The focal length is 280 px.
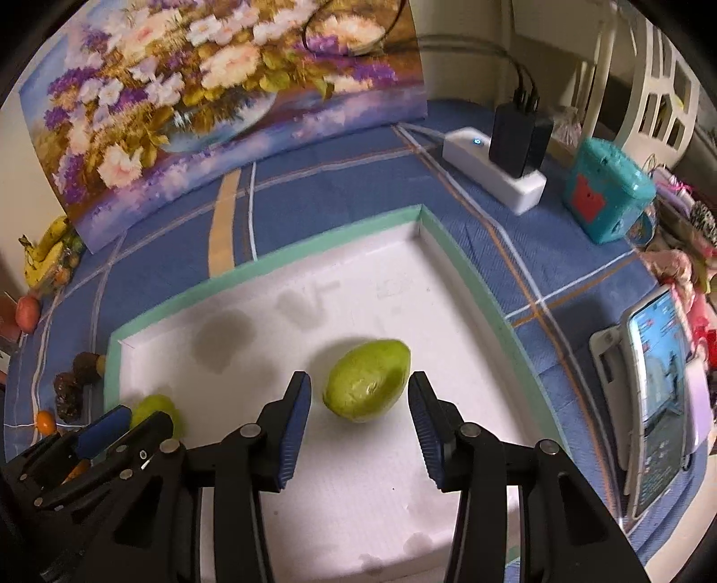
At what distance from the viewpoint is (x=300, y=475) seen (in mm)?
139

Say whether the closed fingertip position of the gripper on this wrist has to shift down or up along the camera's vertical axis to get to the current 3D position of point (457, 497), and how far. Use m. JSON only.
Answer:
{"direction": "down", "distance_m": 0.071}

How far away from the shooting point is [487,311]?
6.06 inches

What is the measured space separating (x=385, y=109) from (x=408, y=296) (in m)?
0.279

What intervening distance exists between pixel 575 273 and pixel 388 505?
22.3 cm

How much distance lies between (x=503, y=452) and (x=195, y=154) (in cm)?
40.9

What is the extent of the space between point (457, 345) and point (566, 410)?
0.093 m

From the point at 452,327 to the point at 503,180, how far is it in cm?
15.4

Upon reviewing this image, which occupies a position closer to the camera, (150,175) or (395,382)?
(395,382)

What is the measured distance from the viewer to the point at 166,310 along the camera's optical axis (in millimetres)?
183

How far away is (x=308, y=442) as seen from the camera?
0.148 metres

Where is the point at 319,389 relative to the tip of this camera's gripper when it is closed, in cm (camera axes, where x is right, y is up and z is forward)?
(-2.4, -1.4, 3.4)

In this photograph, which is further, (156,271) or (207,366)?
(156,271)

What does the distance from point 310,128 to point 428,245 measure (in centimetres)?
23.7

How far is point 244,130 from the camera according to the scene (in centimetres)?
27.4

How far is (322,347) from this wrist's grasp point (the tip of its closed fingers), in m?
0.054

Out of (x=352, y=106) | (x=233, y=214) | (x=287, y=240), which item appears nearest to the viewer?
(x=287, y=240)

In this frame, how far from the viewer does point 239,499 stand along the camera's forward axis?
48mm

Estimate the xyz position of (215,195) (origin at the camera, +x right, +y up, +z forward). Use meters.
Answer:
(-0.172, 0.137, 0.283)

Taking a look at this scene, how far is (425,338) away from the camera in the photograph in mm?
171

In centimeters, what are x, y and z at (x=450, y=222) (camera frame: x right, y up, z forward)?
(7.8, 7.1, 21.4)

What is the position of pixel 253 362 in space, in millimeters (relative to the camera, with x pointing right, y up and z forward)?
(-71, -38, 177)

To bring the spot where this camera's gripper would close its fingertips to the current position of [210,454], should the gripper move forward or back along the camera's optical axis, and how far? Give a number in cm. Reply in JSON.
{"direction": "back", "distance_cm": 6.4}

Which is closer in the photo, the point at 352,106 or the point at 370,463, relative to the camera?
the point at 370,463

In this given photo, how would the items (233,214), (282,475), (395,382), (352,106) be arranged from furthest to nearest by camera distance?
(352,106)
(233,214)
(395,382)
(282,475)

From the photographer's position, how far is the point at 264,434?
0.072m

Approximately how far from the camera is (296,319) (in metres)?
0.189
